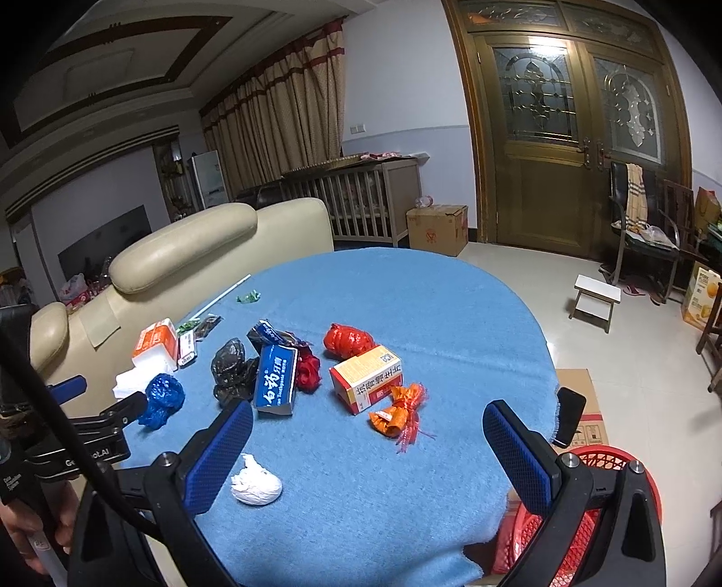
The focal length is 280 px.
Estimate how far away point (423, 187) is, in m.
2.424
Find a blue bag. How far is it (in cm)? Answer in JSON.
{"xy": [161, 400], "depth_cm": 33.9}
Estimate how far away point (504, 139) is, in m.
1.785
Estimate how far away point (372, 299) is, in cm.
57.8
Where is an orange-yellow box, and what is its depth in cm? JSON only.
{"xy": [366, 377], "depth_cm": 32.5}
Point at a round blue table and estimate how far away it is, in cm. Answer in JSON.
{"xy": [428, 307], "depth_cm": 52.0}
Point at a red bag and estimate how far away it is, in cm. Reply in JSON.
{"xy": [349, 341], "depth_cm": 40.5}
